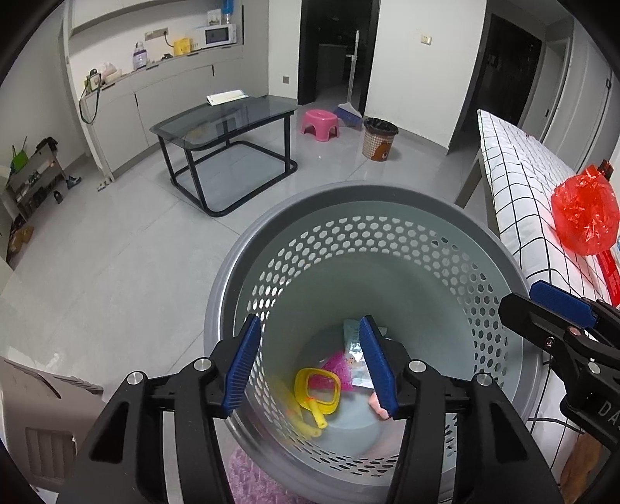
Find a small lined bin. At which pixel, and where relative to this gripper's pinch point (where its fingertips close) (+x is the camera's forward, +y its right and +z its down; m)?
(380,138), offset (1.321, 0.480, -0.878)

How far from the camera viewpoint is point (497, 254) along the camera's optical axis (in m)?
0.174

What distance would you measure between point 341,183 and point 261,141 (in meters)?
1.759

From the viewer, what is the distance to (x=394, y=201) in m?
0.222

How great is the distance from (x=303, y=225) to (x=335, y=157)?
5.097ft

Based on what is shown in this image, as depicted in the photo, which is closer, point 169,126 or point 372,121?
point 169,126

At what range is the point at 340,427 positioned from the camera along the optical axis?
0.947 ft

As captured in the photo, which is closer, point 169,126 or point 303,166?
point 169,126

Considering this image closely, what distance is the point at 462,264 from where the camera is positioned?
21.7 centimetres

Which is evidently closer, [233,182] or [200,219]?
[200,219]

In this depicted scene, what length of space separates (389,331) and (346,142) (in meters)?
1.763

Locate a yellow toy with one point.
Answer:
(316, 396)

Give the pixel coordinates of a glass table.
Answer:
(225,124)

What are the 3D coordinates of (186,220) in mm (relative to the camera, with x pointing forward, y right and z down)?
(1161, -682, -215)

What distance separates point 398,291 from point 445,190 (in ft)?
5.110

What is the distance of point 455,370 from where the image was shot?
0.219m

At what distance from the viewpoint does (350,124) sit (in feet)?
6.242

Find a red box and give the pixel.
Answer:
[608, 271]

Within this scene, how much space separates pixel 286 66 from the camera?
202.9 cm

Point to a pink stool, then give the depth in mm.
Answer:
[320, 122], 1635 mm

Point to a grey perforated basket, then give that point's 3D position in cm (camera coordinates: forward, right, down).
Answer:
[388, 202], at (22.3, 7.6, -5.7)

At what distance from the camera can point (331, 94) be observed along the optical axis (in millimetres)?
2601

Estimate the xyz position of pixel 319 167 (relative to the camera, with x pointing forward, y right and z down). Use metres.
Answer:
(1.504, 0.058, -0.615)
